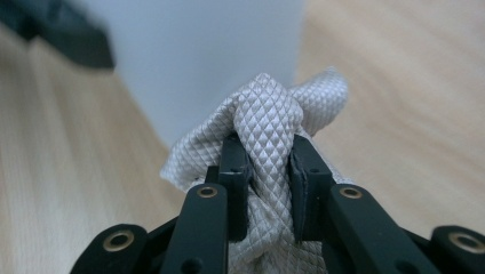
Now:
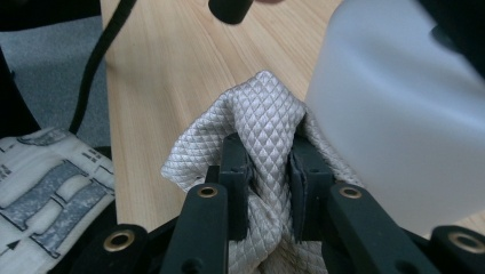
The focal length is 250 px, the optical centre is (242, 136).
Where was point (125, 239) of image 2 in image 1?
on the gripper
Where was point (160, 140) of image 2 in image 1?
[38, 110]
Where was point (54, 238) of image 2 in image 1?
out of view
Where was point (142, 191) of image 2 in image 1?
[19, 162]
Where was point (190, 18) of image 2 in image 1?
out of view
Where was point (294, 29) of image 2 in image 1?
out of view
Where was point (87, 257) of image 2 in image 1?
on the gripper
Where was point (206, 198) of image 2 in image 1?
on the gripper
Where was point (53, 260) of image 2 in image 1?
out of view
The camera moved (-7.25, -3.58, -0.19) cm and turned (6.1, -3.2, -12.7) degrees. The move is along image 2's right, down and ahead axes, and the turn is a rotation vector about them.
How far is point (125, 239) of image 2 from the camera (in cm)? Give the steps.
In image 1: it moves with the camera, so can't triangulate
Depth by eye ≈ 5.6 cm
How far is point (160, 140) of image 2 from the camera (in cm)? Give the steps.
In image 1: (38, 110)
Lens distortion: small
Corrected for the turn = (38, 110) rotated by (-6.1, 3.2, 12.7) degrees = (70, 97)
Disparity in x = 70 - 160 = -90 px
Pixels from centre = 70 - 242 = -172 px
Depth = (focal length · move right - pixels from centre · move ahead) / disparity = (250 · (-7.25) - (-172) · (-0.19)) / (-90) = (-1812.5 - 32.68) / (-90) = -1845.18 / (-90) = 20.5 cm
